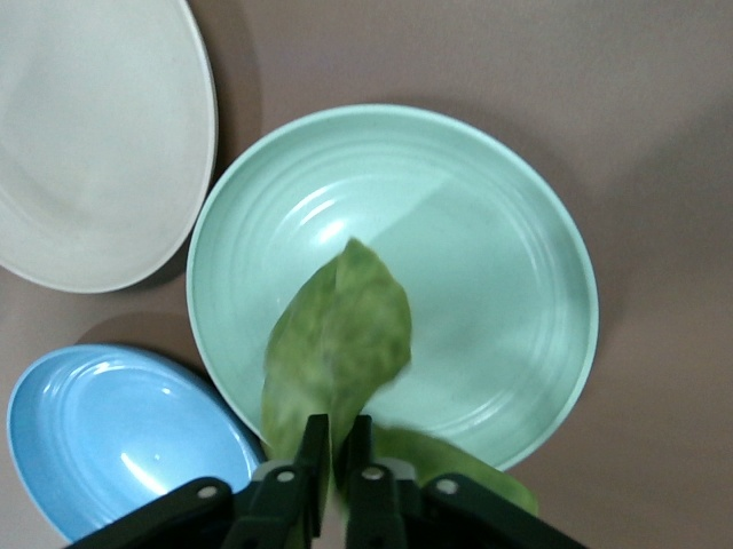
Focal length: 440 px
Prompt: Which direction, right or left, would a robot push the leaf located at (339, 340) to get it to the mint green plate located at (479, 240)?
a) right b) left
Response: a)

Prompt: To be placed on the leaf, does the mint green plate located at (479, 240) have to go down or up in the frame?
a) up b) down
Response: b)

